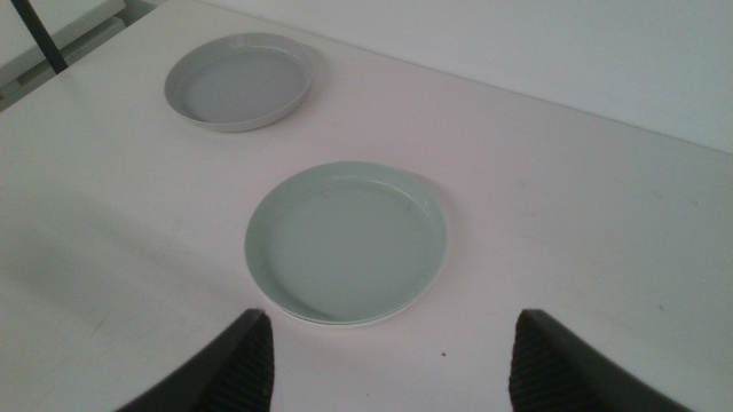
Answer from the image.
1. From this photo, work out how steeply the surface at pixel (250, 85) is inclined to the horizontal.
1 deg
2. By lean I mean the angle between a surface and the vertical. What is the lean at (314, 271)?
88 deg
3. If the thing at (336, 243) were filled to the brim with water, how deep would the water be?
18 millimeters
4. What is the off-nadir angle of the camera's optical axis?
39 deg
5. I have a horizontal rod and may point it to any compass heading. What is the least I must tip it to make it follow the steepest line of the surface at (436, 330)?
0 deg
